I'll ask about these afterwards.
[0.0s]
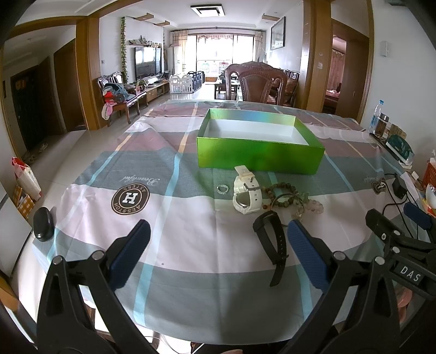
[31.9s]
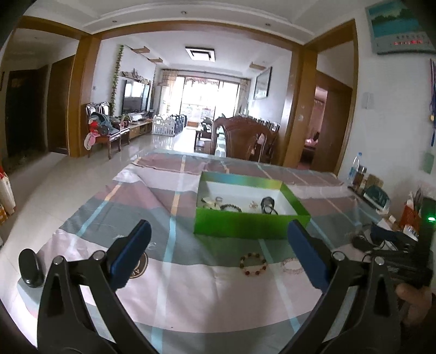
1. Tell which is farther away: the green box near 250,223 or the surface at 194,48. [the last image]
the surface at 194,48
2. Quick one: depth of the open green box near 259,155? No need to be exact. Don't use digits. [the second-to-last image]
thirty-three centimetres
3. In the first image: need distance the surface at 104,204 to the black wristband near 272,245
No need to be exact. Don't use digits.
thirty centimetres
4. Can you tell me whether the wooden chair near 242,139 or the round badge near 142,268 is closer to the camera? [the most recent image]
the round badge
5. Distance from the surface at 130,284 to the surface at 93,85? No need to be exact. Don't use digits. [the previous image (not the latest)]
three hundred thirty-four centimetres
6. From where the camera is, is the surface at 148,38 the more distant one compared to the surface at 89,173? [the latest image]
yes
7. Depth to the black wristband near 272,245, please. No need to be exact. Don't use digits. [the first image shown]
twenty-one centimetres
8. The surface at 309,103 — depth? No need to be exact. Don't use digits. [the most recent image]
two hundred seven centimetres
